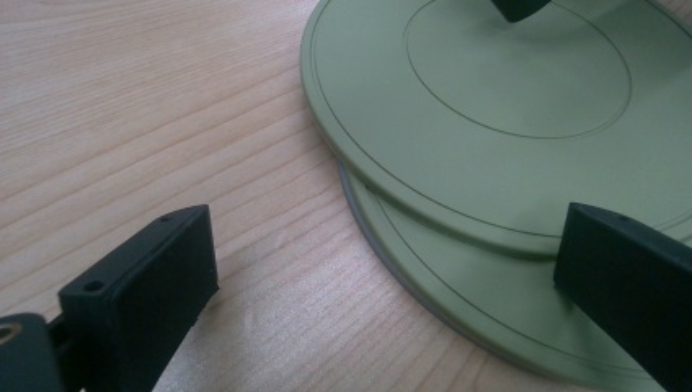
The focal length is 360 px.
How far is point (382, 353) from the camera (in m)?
0.095
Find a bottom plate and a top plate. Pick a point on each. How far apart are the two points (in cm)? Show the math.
Bottom plate: pixel (483, 289), depth ≈ 9.4 cm
Top plate: pixel (498, 120), depth ≈ 10.5 cm
Difference in the image plane ≈ 4.8 cm
Depth difference = 10.5 - 9.4 = 1.1 cm
Distance = √(difference in the image plane² + depth difference²) = √(4.8² + 1.1²) = 4.9 cm
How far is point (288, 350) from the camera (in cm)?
9.5
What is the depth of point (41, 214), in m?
0.111
